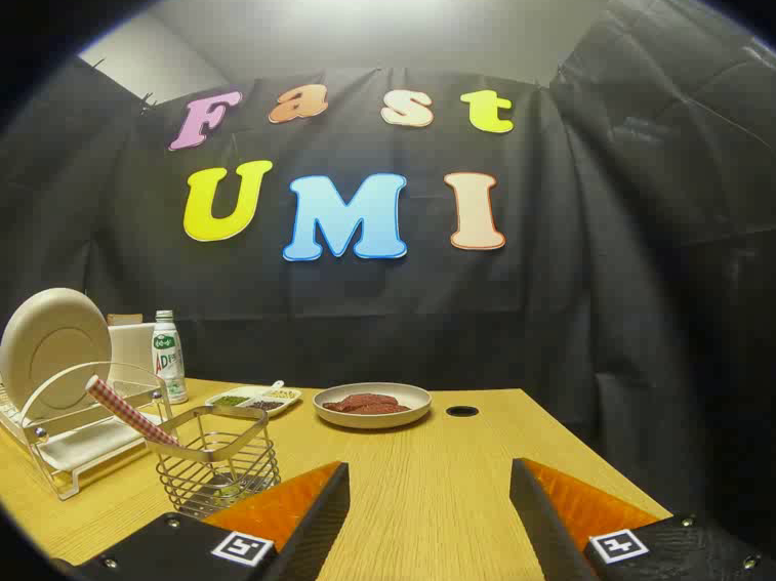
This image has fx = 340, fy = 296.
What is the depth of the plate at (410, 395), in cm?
56.5
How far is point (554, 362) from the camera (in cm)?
88.4
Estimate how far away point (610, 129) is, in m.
0.668
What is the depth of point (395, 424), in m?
0.461
